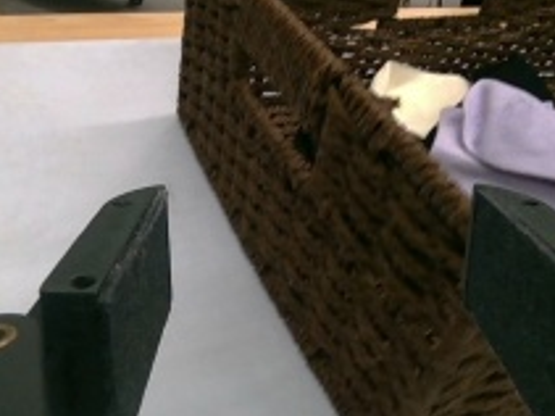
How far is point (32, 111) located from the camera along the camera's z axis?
1.221ft

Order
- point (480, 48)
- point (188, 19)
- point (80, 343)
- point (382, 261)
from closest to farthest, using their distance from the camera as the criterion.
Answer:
point (80, 343) < point (382, 261) < point (188, 19) < point (480, 48)

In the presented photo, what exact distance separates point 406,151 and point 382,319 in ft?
0.20

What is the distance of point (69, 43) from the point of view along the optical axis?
440 millimetres

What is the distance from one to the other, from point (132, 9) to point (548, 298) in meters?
2.04

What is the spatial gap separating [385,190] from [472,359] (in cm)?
6.0

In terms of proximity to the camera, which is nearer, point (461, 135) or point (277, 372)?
point (277, 372)

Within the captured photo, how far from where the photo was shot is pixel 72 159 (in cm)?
34.6

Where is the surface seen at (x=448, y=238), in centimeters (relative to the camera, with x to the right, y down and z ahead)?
(5.0, 0.9, 16.8)

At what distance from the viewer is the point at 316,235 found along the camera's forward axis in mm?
236

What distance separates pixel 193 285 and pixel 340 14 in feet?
0.68

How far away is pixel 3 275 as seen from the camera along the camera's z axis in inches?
10.81

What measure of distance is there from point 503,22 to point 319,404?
0.33m

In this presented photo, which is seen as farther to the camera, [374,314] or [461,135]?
[461,135]

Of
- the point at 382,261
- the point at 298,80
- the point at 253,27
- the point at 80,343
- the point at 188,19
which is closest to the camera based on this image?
the point at 80,343

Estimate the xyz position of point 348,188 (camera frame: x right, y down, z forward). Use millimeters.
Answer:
(26, -7, 209)

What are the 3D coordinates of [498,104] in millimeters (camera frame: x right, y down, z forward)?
(127, -60, 331)

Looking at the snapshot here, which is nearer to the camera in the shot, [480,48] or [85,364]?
[85,364]

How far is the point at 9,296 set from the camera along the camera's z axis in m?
0.27

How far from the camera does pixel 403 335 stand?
0.19 m

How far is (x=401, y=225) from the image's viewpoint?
0.19m

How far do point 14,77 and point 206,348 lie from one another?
0.844 ft

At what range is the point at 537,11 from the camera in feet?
1.45
